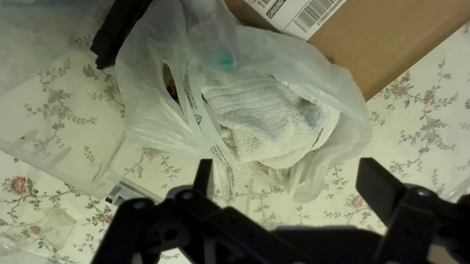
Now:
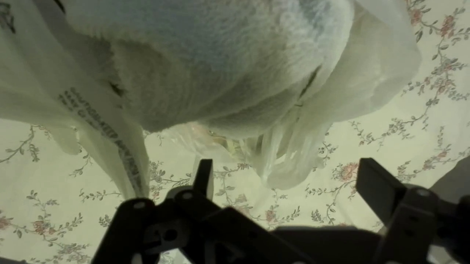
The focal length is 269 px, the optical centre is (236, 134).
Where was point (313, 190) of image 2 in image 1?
[330, 214]
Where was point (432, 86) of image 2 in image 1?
[423, 138]
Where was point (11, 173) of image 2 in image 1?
hidden
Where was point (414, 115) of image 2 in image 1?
[409, 159]
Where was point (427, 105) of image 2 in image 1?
[420, 152]
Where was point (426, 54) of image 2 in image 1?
[414, 116]
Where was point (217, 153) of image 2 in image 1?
[262, 177]
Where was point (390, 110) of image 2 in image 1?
[389, 154]
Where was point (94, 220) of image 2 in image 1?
hidden
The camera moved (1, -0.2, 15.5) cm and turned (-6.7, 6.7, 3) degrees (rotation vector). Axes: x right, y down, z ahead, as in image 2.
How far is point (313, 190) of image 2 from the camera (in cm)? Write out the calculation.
Same point in image 1: (330, 214)
Lens distortion: small
Corrected for the turn = (330, 214) rotated by (6.7, -6.7, -3) degrees = (297, 175)
Parallax in x = 297 - 313 = -16 px
Pixels from centre = 297 - 236 = 61 px
Depth = (focal length * move right - pixels from centre * move ahead) / parallax = (269 * 1 - 61 * 15.5) / (-16) = (269 - 945.5) / (-16) = -676.5 / (-16) = 42.3 cm
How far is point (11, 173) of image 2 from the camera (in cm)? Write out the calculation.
Same point in image 1: hidden, so can't triangulate
Estimated depth: about 34.0 cm
